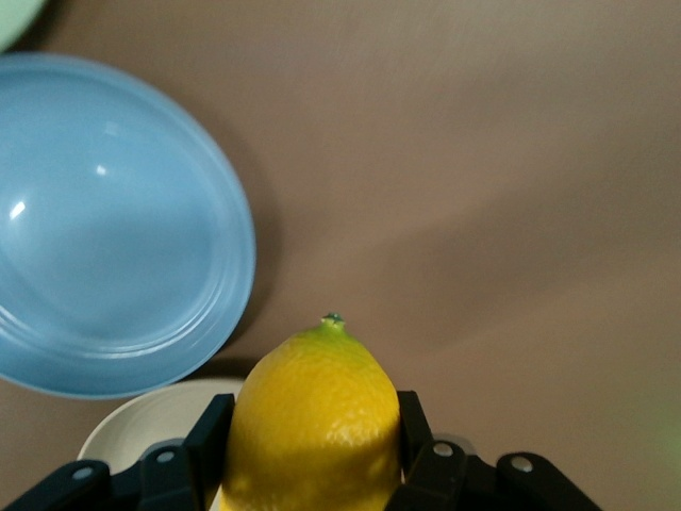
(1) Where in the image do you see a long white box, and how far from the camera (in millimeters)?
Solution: I don't see the long white box anywhere in the frame.
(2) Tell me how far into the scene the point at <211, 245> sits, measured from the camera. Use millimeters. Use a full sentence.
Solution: The estimated depth of the point at <211, 245> from the camera is 245 mm.
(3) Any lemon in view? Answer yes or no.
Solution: Yes
